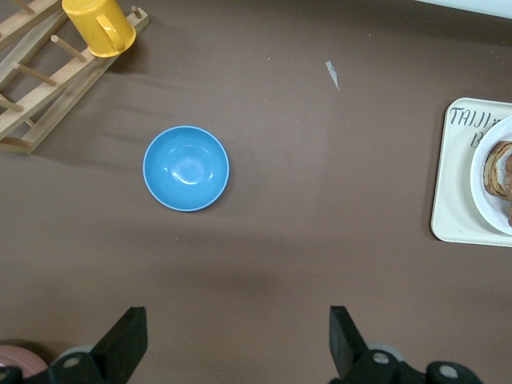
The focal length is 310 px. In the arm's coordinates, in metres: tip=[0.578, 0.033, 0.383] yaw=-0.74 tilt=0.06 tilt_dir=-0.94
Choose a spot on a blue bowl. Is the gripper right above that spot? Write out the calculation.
Blue bowl: pixel (186, 167)
Going straight down, the gripper lands at: (241, 209)
Error right in the picture ≈ -0.092 m
Error up in the picture ≈ 0.076 m
Picture right, in the arm's axes = (cos(yaw), sin(yaw)) = (cos(-0.74), sin(-0.74)) = (0.738, -0.674)
Picture up, in the arm's axes = (-sin(yaw), cos(yaw)) = (0.674, 0.738)
Move = error right × picture right + error up × picture up = -0.092 × (0.738, -0.674) + 0.076 × (0.674, 0.738) = (-0.017, 0.118) m
Goal = tip + move = (0.578, 0.033) + (-0.017, 0.118) = (0.561, 0.151) m
Length of the move = √((-0.017)² + 0.118²) = 0.119 m
Lined up (within 0.02 m)? 0.119 ≥ 0.02, so no
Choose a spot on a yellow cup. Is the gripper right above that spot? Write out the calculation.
Yellow cup: pixel (100, 20)
Going straight down, the gripper lands at: (241, 209)
Error right in the picture ≈ -0.181 m
Error up in the picture ≈ 0.274 m
Picture right, in the arm's axes = (cos(yaw), sin(yaw)) = (cos(-0.74), sin(-0.74)) = (0.738, -0.674)
Picture up, in the arm's axes = (-sin(yaw), cos(yaw)) = (0.674, 0.738)
Move = error right × picture right + error up × picture up = -0.181 × (0.738, -0.674) + 0.274 × (0.674, 0.738) = (0.051, 0.324) m
Goal = tip + move = (0.578, 0.033) + (0.051, 0.324) = (0.629, 0.357) m
Length of the move = √(0.051² + 0.324²) = 0.328 m
Lined up (within 0.02 m)? 0.328 ≥ 0.02, so no
